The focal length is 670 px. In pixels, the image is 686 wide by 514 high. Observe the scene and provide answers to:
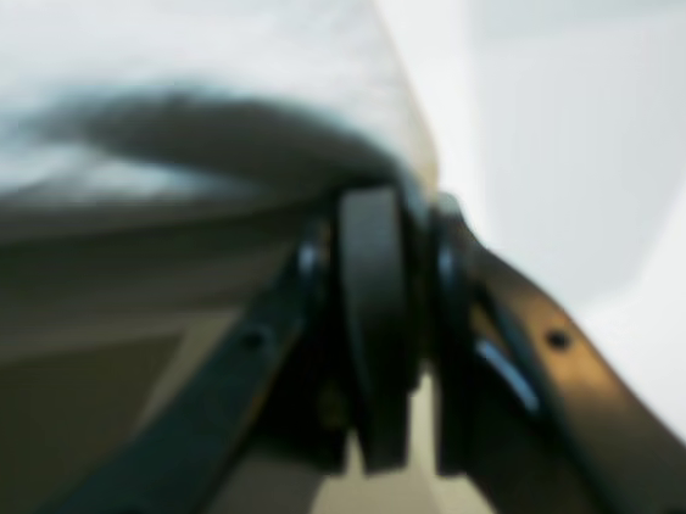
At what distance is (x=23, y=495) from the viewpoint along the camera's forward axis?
0.679ft

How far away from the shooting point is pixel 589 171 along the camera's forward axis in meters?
0.304

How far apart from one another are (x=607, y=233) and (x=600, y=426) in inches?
9.52

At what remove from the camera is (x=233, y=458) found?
0.217 ft

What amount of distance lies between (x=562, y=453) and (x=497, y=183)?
245 mm

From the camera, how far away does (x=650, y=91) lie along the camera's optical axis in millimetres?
334

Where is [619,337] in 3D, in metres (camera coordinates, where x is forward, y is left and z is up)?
(0.260, -0.113, -0.033)

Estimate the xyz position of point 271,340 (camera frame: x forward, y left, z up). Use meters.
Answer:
(0.085, 0.009, -0.011)

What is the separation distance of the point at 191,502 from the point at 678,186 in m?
0.302

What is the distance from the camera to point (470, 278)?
94 mm

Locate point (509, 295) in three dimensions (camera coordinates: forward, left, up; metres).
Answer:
(0.089, -0.023, -0.005)

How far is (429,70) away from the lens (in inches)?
13.09

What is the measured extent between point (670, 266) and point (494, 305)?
0.745 feet

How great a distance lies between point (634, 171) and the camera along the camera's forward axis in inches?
12.04

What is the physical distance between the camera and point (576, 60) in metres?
0.342

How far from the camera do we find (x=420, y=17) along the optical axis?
1.155 ft

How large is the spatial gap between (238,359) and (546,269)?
0.217m
